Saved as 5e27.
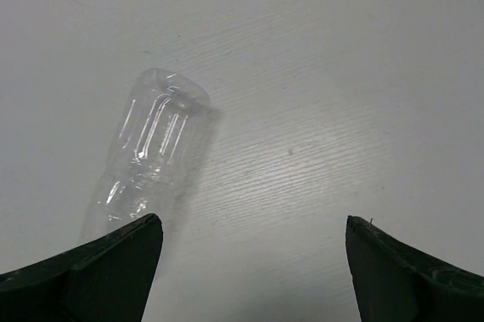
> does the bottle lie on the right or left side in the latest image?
Left
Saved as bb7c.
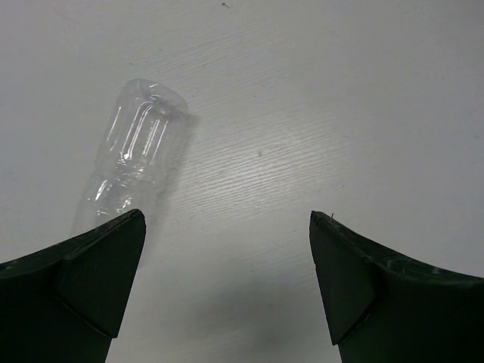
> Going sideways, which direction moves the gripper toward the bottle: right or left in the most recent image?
Left
